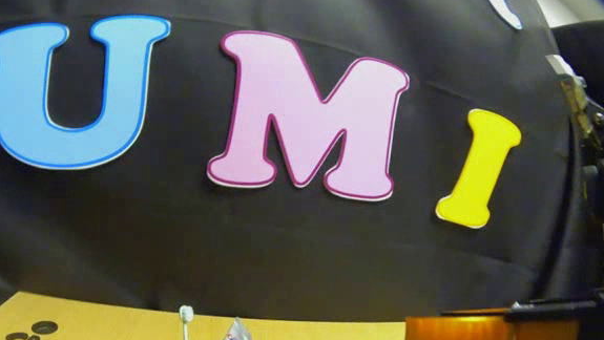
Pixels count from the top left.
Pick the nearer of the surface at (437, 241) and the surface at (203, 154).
The surface at (203, 154)
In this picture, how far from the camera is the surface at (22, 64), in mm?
431 millimeters
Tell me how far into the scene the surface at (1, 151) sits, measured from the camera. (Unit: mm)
437 millimeters
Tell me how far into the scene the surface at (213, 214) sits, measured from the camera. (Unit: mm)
580 millimeters
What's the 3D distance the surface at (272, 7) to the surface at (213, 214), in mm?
458 millimeters
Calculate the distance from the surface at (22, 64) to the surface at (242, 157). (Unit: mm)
457 millimeters
